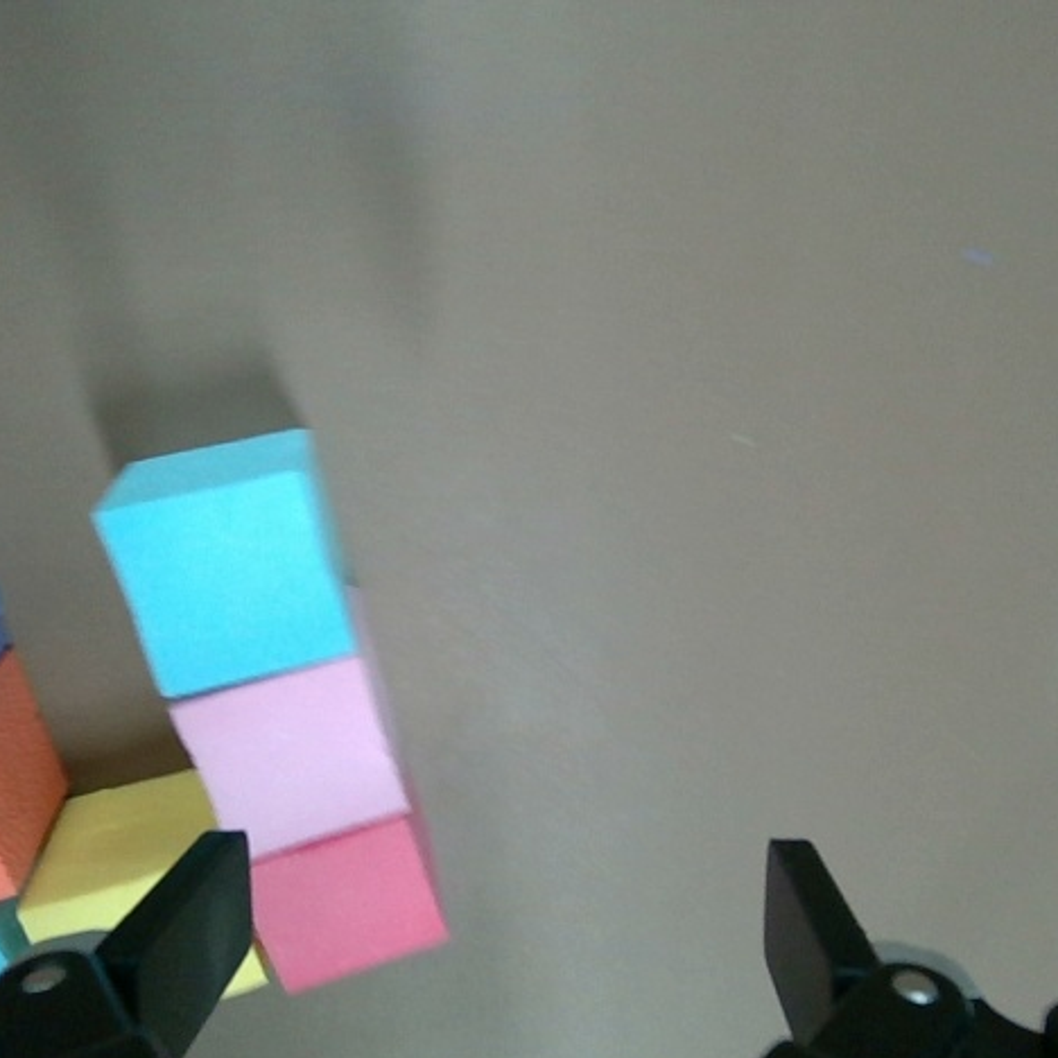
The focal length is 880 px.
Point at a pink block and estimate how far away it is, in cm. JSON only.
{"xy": [290, 751], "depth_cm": 27.5}
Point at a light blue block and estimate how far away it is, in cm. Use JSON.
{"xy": [220, 536], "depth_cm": 24.8}
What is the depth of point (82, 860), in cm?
29.6
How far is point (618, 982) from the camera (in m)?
0.432
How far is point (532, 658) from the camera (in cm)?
35.8
